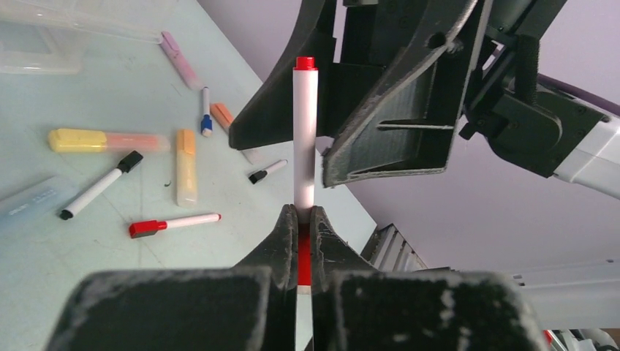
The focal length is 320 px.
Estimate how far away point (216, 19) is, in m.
0.739
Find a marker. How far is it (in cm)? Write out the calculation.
Pixel: (132, 159)
Edges: (62, 219), (139, 153)
Apparent size = √((139 - 62)² + (219 - 153)²) = 101 px
Physical size ≈ 10.1 cm
Distance = focal length × physical size / apparent size = 320 × 10.1 / 101 = 32.0 cm
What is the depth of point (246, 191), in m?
0.451
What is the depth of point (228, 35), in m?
0.738
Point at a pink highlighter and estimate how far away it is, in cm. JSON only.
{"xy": [171, 47], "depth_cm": 50.3}
